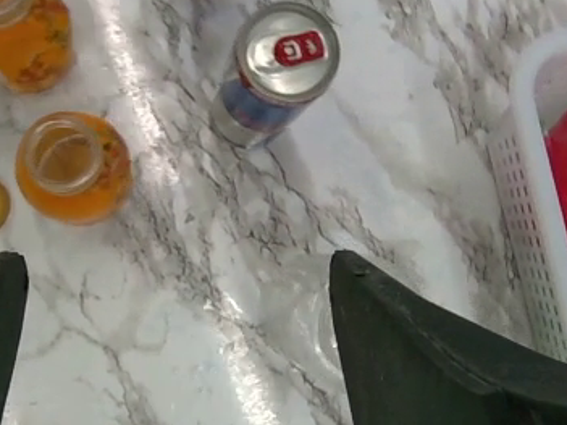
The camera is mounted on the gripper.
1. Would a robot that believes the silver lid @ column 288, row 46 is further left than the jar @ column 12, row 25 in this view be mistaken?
Yes
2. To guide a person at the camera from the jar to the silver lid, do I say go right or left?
Right
